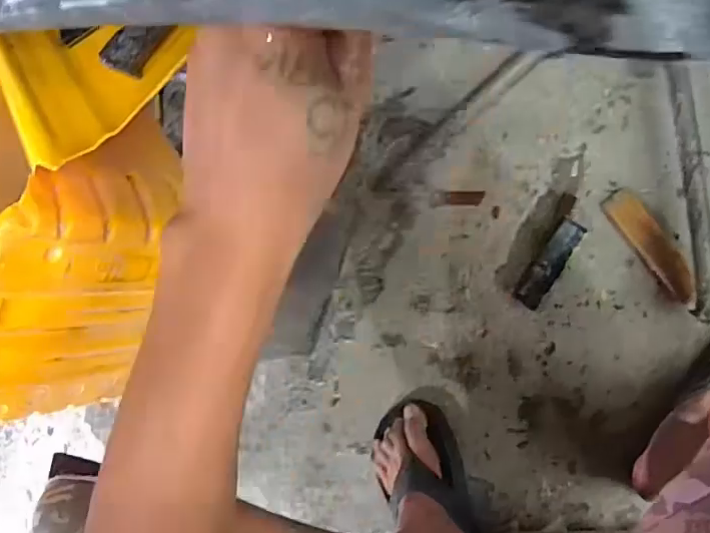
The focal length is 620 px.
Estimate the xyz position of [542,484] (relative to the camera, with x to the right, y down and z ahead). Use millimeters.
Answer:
(225, 269, 698)

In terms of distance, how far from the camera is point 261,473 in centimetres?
89.2

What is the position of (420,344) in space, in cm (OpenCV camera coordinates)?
(8.4, 10.0, 78.5)

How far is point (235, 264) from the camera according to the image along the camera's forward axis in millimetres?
230

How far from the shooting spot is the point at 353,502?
2.690 ft

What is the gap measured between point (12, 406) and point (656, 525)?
0.501 meters

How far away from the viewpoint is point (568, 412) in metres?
0.697

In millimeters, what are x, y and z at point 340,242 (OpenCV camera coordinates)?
(-19, -32, 837)

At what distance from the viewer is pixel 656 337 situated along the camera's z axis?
666 millimetres

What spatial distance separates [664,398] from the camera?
658 mm

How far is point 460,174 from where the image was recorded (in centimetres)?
77.5

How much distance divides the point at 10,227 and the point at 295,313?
0.542 m

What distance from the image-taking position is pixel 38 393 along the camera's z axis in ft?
1.542

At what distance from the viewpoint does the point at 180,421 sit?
0.769 feet

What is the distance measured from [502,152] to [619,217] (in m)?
0.168
